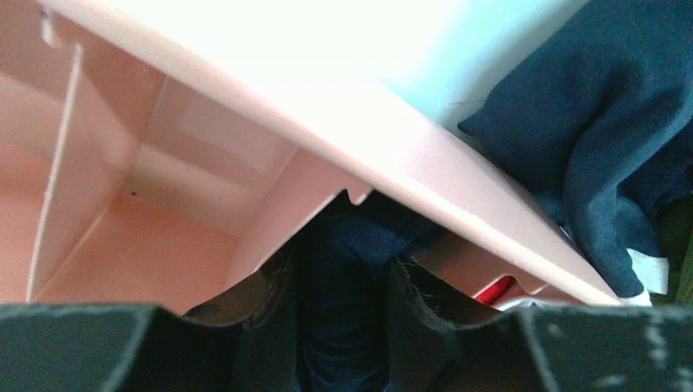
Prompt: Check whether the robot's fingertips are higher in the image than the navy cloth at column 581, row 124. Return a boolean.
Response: false

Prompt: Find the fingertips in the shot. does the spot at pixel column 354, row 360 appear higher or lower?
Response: lower

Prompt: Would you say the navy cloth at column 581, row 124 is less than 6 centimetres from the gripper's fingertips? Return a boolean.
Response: false

